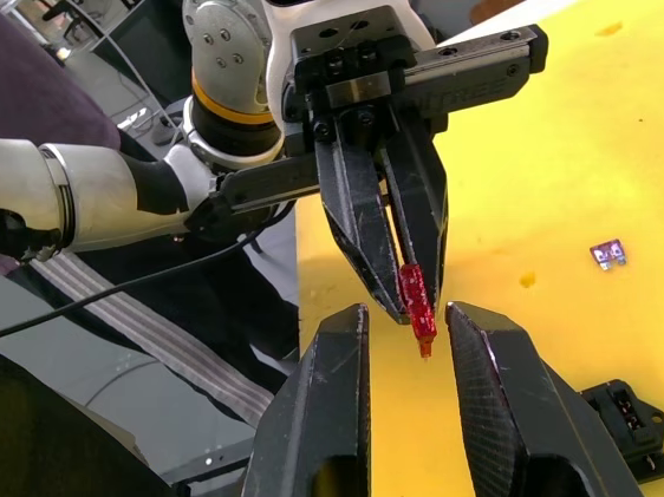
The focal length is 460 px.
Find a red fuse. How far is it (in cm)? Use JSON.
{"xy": [410, 276], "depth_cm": 11.3}
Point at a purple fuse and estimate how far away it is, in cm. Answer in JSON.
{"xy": [607, 253], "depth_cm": 30.3}
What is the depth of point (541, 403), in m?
0.07
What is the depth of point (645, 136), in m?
0.36
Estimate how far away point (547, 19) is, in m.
0.50
